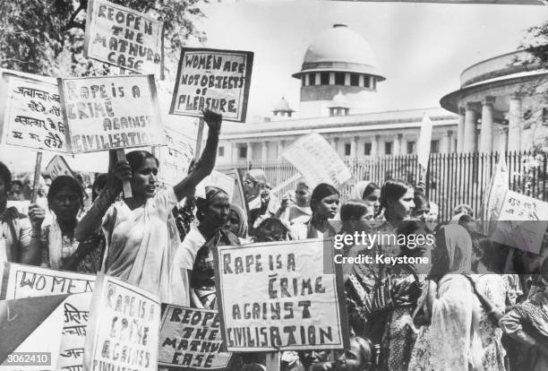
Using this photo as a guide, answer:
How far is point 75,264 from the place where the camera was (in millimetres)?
6027

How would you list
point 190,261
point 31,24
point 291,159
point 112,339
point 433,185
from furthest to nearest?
point 31,24
point 433,185
point 291,159
point 190,261
point 112,339

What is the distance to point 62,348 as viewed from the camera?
571 centimetres

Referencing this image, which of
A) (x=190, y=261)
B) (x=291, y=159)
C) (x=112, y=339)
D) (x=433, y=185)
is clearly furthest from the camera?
(x=433, y=185)

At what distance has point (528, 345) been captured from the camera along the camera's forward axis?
20.6ft

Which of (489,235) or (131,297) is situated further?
(489,235)

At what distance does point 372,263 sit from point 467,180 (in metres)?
2.23

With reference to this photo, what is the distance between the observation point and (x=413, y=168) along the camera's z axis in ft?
26.8

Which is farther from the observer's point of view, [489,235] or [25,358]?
[489,235]

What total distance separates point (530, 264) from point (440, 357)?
89 centimetres

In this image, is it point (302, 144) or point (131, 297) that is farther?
point (302, 144)

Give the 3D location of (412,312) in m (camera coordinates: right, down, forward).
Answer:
(0.90, 0.83, 6.23)

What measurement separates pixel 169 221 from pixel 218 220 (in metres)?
0.38

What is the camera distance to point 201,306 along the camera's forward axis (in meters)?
5.92

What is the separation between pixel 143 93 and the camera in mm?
6195

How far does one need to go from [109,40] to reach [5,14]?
552cm

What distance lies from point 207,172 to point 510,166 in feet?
9.54

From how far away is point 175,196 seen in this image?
18.7 feet

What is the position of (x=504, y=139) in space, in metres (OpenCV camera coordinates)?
(1.88, -0.38, 7.79)

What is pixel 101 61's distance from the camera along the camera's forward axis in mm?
6398

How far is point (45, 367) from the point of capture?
5395mm

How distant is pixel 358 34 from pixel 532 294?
2.05 m

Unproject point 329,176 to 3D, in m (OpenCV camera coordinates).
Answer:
(0.43, -0.06, 7.27)
